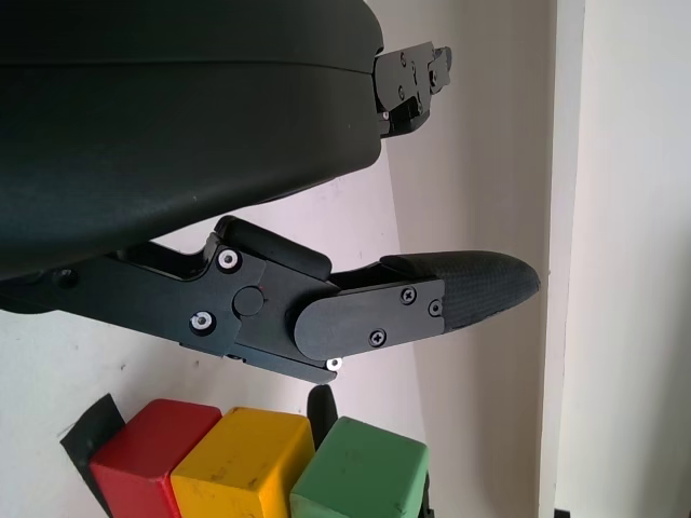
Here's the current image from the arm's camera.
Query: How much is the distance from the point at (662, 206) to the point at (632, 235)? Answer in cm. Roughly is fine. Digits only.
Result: 4
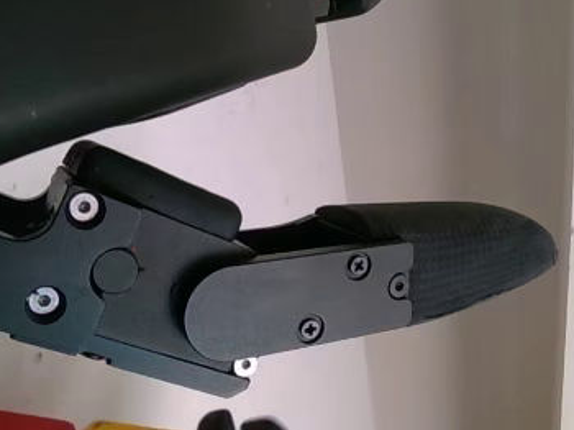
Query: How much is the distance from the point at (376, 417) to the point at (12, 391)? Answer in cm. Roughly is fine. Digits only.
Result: 56
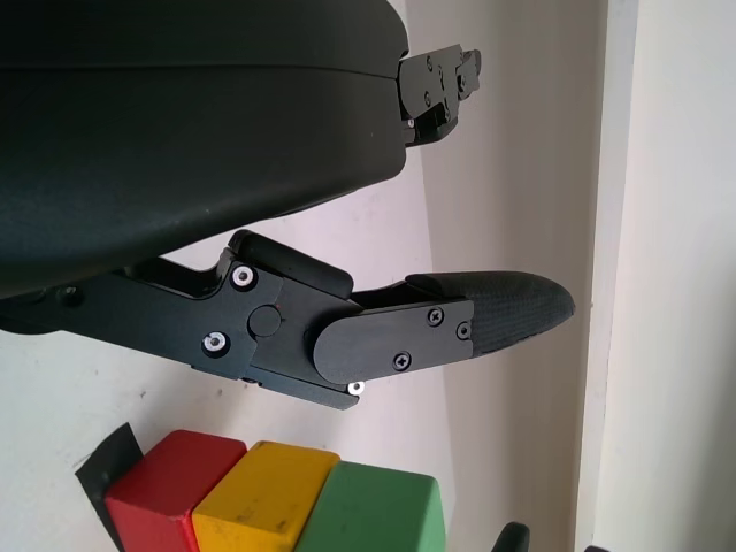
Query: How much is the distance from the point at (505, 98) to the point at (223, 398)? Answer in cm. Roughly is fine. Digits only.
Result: 42
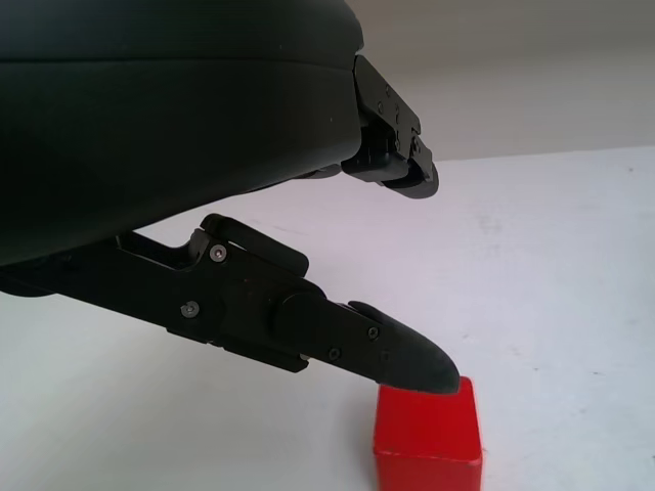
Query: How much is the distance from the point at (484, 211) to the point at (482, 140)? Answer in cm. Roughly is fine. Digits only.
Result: 14
